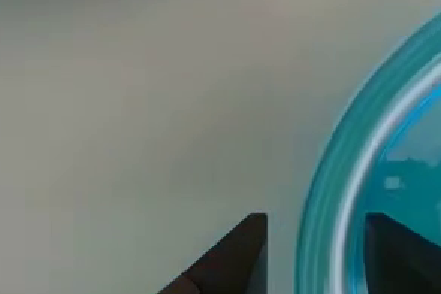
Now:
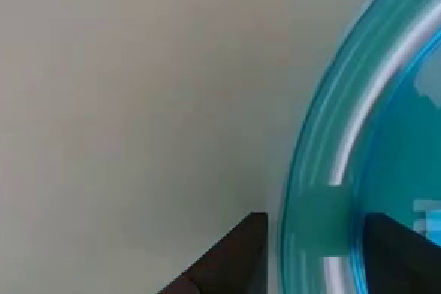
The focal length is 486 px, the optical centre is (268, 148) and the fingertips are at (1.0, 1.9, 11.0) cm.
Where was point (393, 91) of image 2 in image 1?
[386, 151]
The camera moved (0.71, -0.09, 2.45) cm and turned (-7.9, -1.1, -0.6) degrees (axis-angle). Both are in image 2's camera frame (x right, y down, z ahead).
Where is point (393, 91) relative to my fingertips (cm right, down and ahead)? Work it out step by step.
Match in image 1: (386, 151)
Lens distortion: small
Corrected for the turn = (386, 151) rotated by (7.9, 1.1, 0.6) degrees = (397, 85)
Shift in y = 85 - 91 = -6 px, too small to triangulate
Depth by eye ≈ 11.4 cm
Right of the camera = (x - centre x) × depth / focal length = (393 - 268) × 11.4 / 486 = 2.9 cm
Down from the camera = (y - centre y) × depth / focal length = (91 - 148) × 11.4 / 486 = -1.3 cm
From the fingertips = (right, down, depth) - fingertips = (2.9, -1.3, 11.4) - (1.0, 1.9, 11.0) = (1.9, -3.2, 0.4) cm
If I closed now, would that point be between the fingertips? no
